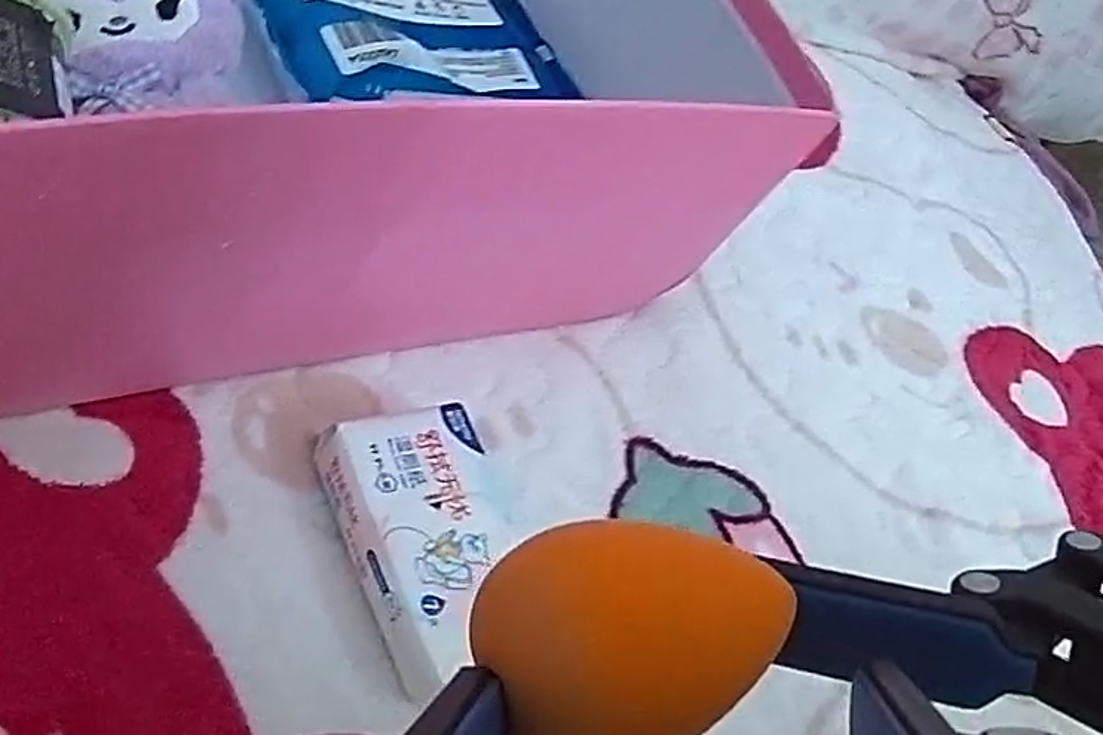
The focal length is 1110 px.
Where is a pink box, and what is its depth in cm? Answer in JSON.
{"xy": [39, 263], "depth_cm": 20.8}
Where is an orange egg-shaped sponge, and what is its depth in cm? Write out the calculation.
Pixel: (625, 639)
Opposite edges: (472, 609), (756, 680)
Size in pixels = √((756 - 472)² + (680 - 609)²) = 293 px
Physical size ≈ 4.1 cm
Depth = focal length · physical size / size in pixels = 1110 · 4.1 / 293 = 15.5 cm
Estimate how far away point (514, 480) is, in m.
0.334
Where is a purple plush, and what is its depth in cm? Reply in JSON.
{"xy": [155, 28], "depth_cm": 28.9}
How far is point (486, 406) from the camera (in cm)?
34.3
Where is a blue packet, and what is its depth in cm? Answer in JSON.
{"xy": [352, 34], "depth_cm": 34.7}
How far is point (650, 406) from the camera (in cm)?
37.8
